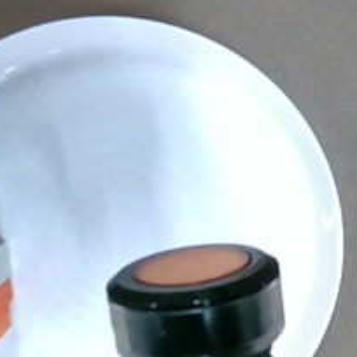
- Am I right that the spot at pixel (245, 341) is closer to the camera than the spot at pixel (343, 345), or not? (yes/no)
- Yes.
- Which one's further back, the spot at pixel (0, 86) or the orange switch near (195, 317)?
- The spot at pixel (0, 86).
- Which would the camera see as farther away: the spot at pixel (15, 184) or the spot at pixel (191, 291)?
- The spot at pixel (15, 184).
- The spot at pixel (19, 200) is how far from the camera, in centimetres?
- 28.5 centimetres.
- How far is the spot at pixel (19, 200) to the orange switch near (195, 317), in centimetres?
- 17.4 centimetres.
